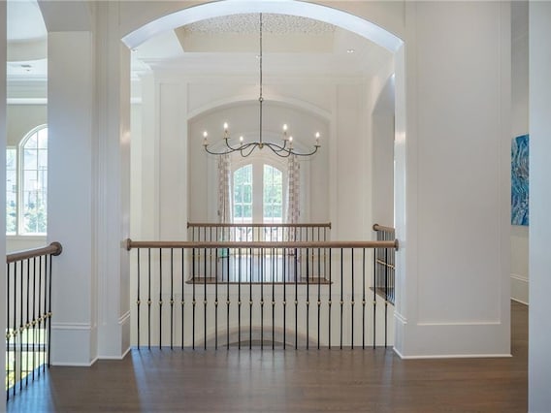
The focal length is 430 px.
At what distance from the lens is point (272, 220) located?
394 inches

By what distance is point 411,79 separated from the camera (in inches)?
152

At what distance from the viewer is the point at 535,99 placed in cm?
228

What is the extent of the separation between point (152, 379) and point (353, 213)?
16.4 feet

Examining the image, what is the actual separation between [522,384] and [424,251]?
1208 mm

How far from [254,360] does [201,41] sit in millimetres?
4883

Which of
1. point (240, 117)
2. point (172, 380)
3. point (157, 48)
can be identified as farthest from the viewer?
point (240, 117)

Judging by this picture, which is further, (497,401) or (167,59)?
(167,59)

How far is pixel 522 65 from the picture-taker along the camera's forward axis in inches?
242

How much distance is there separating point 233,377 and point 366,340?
4106 millimetres

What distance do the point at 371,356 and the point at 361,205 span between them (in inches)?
150

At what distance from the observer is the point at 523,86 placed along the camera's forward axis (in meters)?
6.16

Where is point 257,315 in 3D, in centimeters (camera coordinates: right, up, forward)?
(-31, -187, 742)

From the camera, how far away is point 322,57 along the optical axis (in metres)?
6.74

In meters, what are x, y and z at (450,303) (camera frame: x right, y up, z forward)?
(1.54, -0.86, 3.87)

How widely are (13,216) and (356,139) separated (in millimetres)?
7099

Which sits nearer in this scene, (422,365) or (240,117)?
(422,365)

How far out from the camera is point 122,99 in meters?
3.81

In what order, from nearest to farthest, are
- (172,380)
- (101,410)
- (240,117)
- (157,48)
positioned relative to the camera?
1. (101,410)
2. (172,380)
3. (157,48)
4. (240,117)

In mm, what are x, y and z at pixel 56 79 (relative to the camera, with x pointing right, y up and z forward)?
(-1839, 1065, 3588)

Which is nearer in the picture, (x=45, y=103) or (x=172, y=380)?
(x=172, y=380)

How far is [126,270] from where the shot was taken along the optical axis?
12.9ft

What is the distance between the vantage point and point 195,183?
802cm
